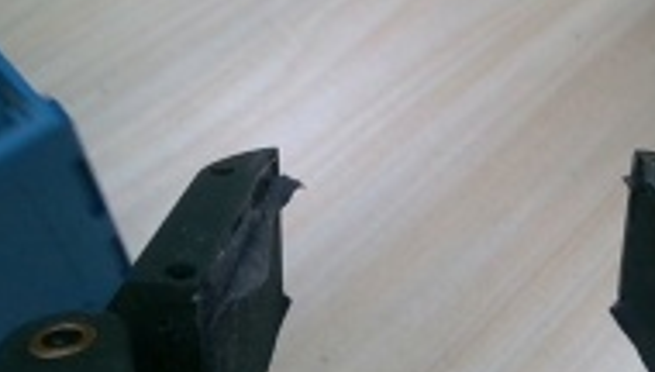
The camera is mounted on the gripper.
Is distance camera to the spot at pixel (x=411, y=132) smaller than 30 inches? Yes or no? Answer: yes
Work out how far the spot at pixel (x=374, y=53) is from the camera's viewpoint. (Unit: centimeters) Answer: Somewhere near 27.2 centimeters.
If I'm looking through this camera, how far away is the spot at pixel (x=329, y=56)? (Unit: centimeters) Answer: 27.1 centimeters.
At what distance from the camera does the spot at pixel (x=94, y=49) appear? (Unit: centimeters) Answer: It's about 26.7 centimeters away.
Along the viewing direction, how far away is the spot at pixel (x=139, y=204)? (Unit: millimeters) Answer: 237 millimeters.
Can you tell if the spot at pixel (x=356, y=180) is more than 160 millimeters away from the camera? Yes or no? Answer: yes
